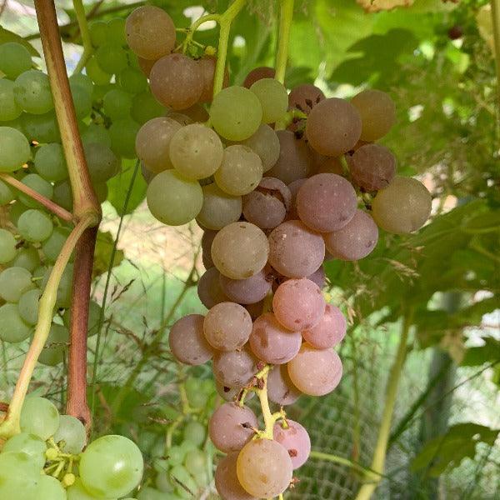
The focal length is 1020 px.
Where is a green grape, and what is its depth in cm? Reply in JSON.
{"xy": [111, 466], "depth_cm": 26.8}
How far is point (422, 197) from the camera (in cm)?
31.0
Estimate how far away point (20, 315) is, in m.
0.343
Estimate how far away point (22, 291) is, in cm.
34.4
